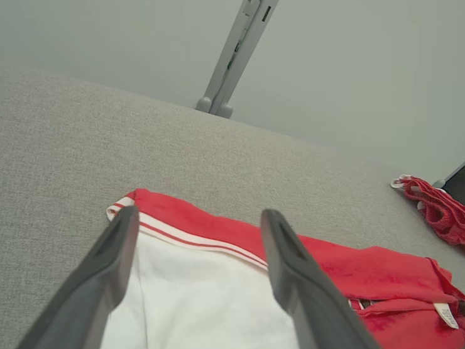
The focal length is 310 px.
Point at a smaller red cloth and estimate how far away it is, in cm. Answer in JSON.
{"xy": [457, 220], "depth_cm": 45.1}
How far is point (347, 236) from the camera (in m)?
0.376
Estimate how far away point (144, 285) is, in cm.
22.8
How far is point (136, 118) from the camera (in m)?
0.395
